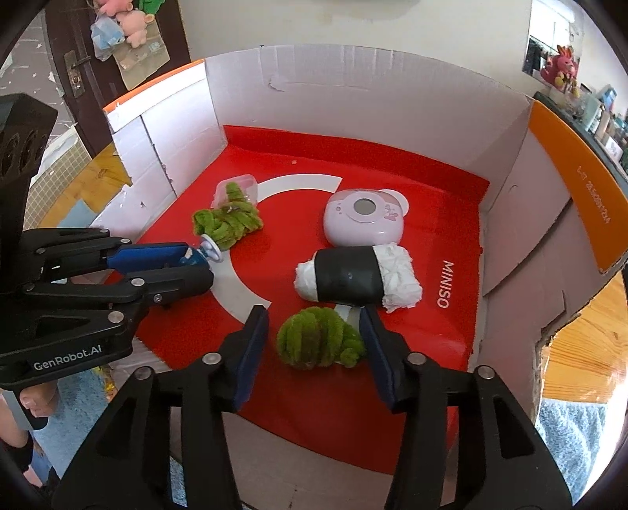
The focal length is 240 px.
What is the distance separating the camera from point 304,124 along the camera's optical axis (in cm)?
18.9

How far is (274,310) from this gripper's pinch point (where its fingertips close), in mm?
23

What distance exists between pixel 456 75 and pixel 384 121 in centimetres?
6.8

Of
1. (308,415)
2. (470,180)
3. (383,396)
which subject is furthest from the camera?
(470,180)

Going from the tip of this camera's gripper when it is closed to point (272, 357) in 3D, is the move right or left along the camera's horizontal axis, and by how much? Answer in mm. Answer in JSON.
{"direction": "left", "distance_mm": 22}

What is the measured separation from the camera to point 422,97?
131mm

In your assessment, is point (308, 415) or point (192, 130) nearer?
point (308, 415)

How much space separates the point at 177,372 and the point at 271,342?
58 millimetres

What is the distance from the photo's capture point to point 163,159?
0.171m

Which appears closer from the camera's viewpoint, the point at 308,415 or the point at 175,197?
the point at 308,415

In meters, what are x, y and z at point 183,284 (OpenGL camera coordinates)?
(-0.069, -0.018, -0.115)

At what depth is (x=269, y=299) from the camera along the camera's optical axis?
0.450ft

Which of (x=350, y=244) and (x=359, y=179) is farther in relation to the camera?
(x=359, y=179)

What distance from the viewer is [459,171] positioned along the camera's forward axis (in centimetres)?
15.6

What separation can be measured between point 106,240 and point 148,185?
0.077m

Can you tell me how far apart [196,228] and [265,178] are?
0.270ft

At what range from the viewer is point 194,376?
0.063 metres

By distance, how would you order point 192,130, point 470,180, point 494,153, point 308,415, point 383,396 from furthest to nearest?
point 192,130, point 470,180, point 494,153, point 308,415, point 383,396

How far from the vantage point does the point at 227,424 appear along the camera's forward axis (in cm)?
9.5

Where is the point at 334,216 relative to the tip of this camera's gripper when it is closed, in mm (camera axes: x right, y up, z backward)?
(12, 57, -16)

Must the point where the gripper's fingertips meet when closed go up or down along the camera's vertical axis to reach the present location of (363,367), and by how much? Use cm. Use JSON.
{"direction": "down", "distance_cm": 2.1}

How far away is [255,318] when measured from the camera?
103 millimetres

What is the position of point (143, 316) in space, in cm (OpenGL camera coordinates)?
(-7.7, -3.0, -8.9)

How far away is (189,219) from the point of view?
18.1 centimetres

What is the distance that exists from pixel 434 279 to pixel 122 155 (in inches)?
9.49

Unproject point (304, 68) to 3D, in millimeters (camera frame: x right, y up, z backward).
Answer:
(-6, 142, -150)

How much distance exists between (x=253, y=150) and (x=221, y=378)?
0.217 metres
